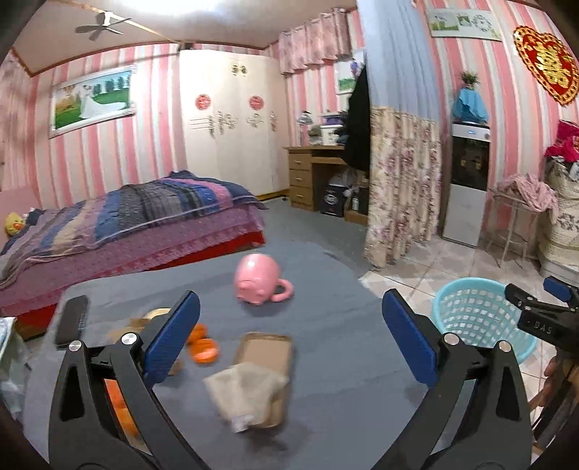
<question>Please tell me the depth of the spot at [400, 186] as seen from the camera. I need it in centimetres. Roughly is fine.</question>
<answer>Close to 115 centimetres.</answer>
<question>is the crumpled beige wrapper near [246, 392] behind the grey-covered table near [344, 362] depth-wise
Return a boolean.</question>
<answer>False</answer>
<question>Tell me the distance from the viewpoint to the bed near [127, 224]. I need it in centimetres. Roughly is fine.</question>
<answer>Somewhere near 96 centimetres.</answer>
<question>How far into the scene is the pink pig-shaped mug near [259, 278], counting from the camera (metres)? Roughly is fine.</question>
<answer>Around 0.37 metres.</answer>
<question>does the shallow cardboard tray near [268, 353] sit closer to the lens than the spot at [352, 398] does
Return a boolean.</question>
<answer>False</answer>
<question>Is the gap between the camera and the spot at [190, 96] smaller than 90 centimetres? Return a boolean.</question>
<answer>False</answer>
